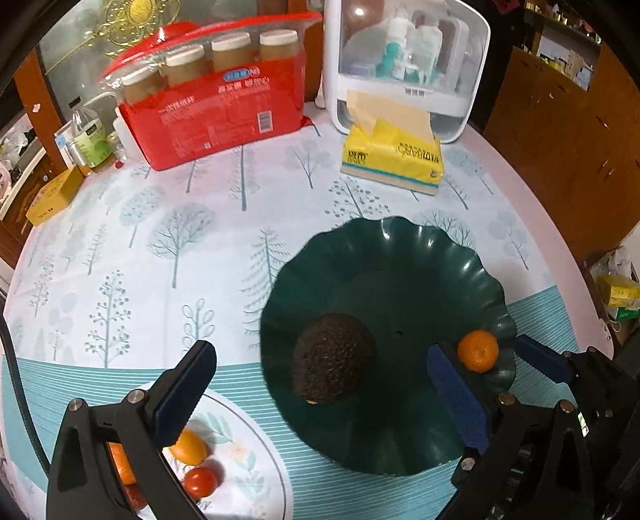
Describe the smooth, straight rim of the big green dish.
The green dish's rim is actually wavy and scalloped, not smooth and straight.
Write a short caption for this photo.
Robot grippers over fruit on a patterned table
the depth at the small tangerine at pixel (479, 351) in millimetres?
Its depth is about 170 mm.
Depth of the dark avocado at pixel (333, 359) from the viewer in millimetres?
I'd say 154 mm.
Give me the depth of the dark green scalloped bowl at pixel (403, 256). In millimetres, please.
Somewhere near 249 mm.
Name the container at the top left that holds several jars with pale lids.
A red and clear plastic package
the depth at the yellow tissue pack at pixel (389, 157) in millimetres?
That's 288 mm.
